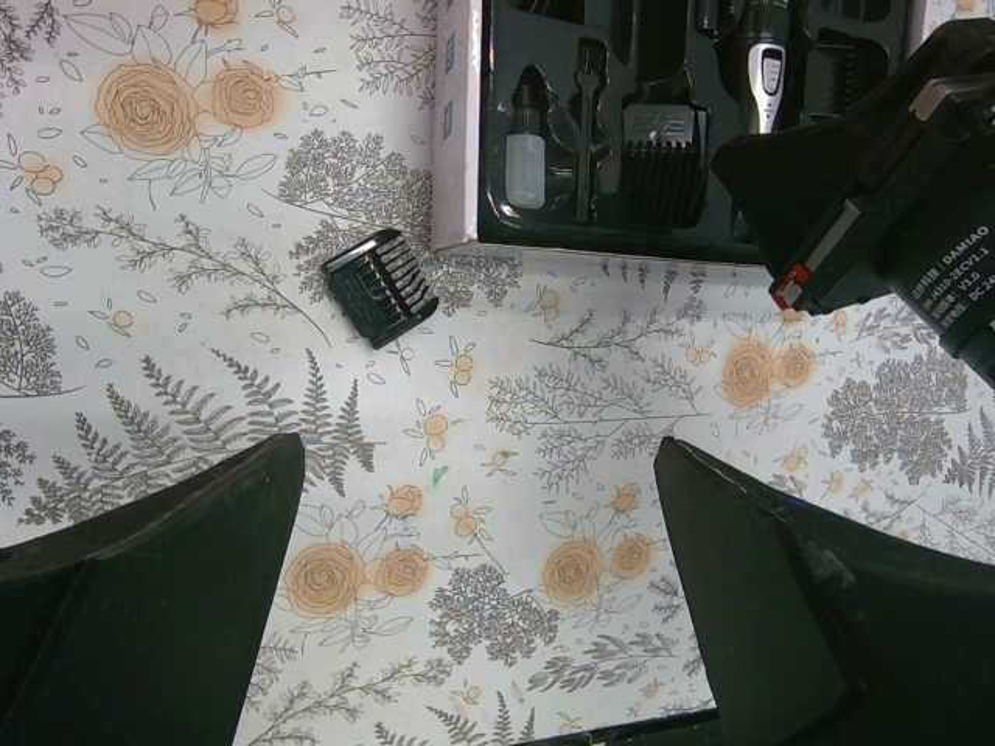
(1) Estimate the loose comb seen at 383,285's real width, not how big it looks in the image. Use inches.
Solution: Looks like 1.8 in.
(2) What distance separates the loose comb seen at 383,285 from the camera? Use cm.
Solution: The depth is 30.2 cm.
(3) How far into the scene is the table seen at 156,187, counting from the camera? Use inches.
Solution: I'd estimate 10.6 in.
